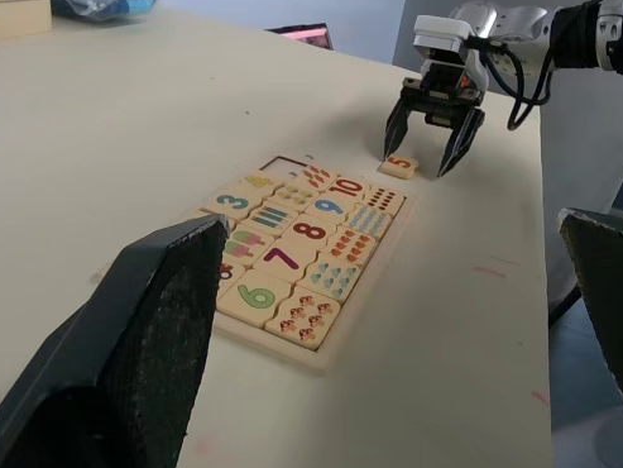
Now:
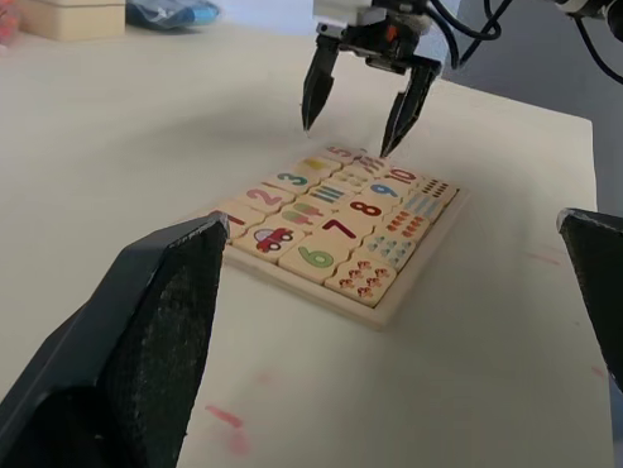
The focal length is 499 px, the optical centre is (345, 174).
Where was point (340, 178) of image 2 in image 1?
[283, 196]
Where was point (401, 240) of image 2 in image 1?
[345, 267]
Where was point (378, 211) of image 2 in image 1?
[322, 233]
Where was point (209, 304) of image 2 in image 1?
on the gripper
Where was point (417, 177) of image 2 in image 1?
[363, 187]
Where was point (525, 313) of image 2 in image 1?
[469, 338]
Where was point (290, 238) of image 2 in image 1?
[229, 275]
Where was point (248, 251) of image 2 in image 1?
hidden
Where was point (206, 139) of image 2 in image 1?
[141, 158]
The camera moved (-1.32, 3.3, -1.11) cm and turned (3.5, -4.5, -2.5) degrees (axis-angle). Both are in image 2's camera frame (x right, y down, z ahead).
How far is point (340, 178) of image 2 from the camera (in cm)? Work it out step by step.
Match in image 1: (283, 196)
Lens distortion: small
Without the rotation = (283, 196) rotated by (-3.5, 4.5, 2.5) degrees = (321, 225)
Parallax in y = 225 - 178 = 47 px
Pixels from centre = 225 - 174 = 51 px
Depth = (focal length × move down - pixels from centre × move ahead) / parallax = (499 × 3.3 - 51 × (-1.11)) / 47 = (1646.7 - (-56.61)) / 47 = 1703.31 / 47 = 36.2 cm
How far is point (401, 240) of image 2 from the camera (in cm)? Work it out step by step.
Match in image 1: (345, 267)
Lens distortion: small
Without the rotation = (345, 267) rotated by (-3.5, 4.5, 2.5) degrees = (380, 300)
Parallax in y = 300 - 240 = 60 px
Pixels from centre = 300 - 174 = 126 px
Depth = (focal length × move down - pixels from centre × move ahead) / parallax = (499 × 3.3 - 126 × (-1.11)) / 60 = (1646.7 - (-139.86)) / 60 = 1786.56 / 60 = 29.8 cm
